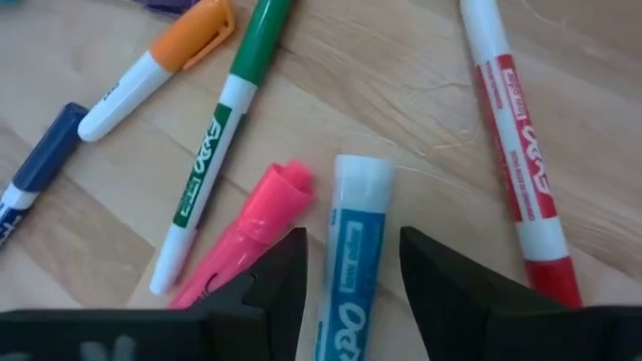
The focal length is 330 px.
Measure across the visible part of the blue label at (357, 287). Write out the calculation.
Actual size ~ 1.4 cm
Edges: (332, 284), (375, 289)
Size in pixels = sqrt((375 - 332)**2 + (289 - 284)**2) = 43 px
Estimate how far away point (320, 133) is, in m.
0.118
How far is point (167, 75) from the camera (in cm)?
12.9
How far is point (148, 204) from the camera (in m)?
0.138
